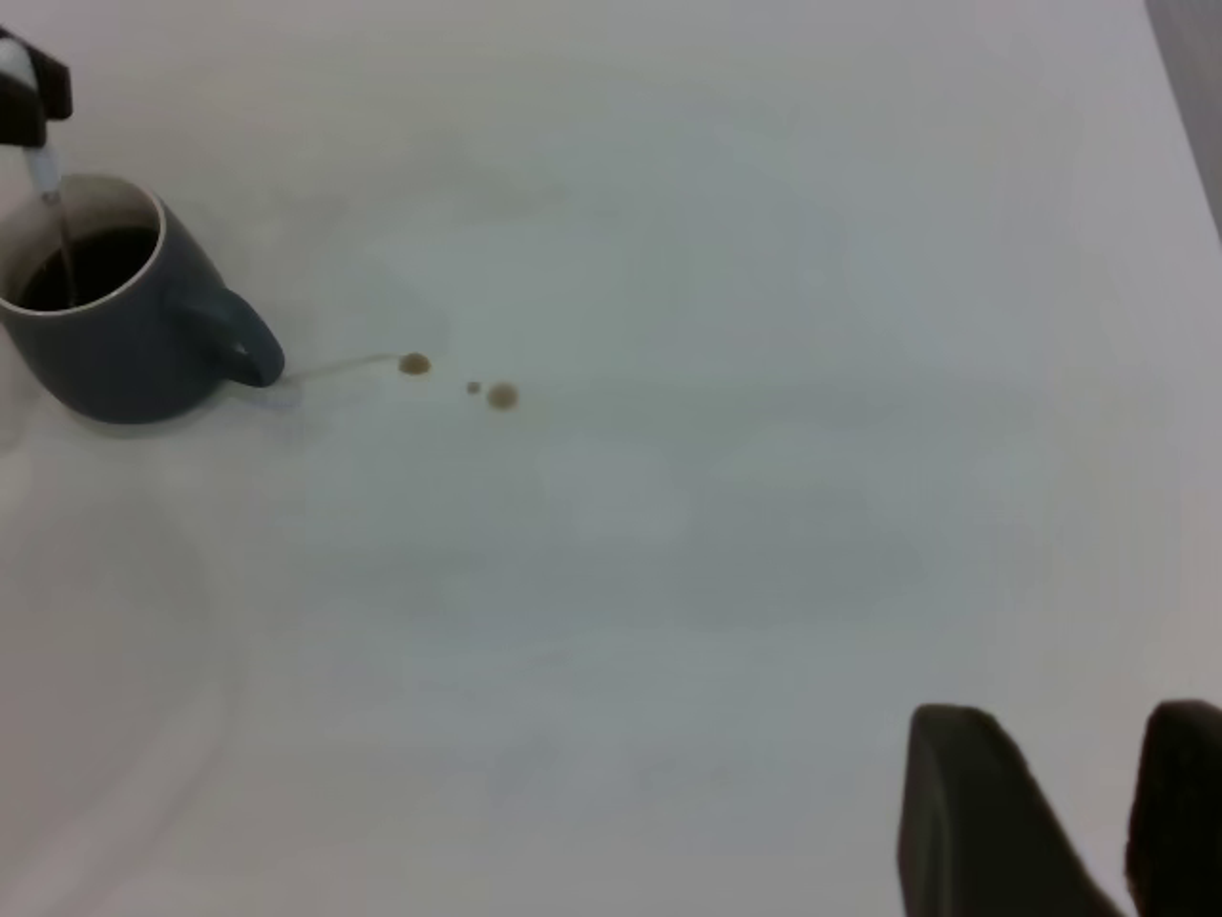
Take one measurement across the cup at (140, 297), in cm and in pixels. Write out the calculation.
Actual span ~ 9.4 cm
Edge pixels: (40, 381), (200, 248)
Span in the image = sqrt((200 - 40)**2 + (381 - 248)**2) = 208 px
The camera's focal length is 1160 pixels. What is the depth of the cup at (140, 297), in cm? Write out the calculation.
Depth = focal length * actual span / span in the image = 1160 * 9.4 / 208 = 52.4 cm
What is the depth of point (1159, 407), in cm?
55.8
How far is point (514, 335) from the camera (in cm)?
58.6
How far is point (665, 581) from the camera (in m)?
0.52
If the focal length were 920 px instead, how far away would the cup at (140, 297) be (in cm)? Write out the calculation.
Depth = focal length * actual span / span in the image = 920 * 9.4 / 208 = 41.6 cm
